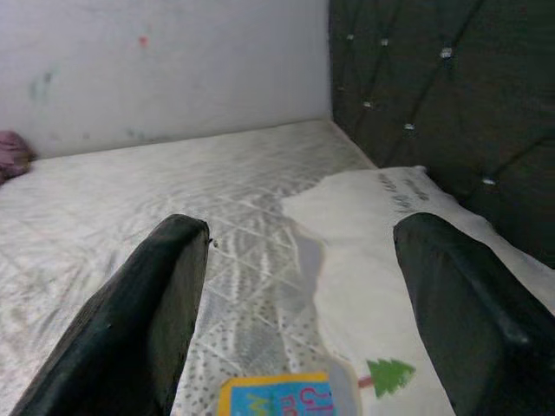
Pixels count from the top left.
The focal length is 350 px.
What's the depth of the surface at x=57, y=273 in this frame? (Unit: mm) 774 mm.
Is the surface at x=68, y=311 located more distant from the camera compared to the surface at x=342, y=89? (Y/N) N.
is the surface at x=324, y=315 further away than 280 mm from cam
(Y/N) Y.
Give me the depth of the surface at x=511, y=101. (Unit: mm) 509 mm.
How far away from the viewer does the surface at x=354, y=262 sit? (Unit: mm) 492 mm.
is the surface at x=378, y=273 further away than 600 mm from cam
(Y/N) N.
